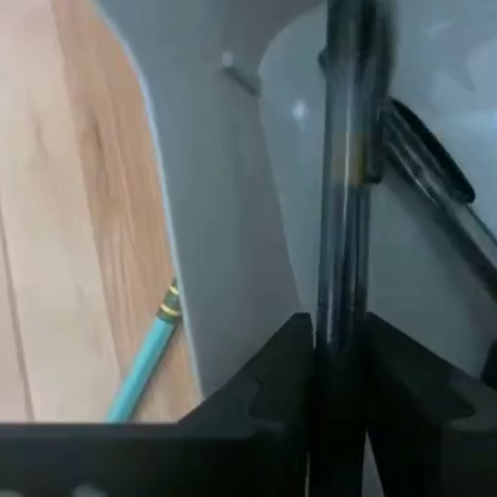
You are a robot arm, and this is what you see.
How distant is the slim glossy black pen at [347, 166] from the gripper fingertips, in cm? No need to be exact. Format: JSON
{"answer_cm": 4}
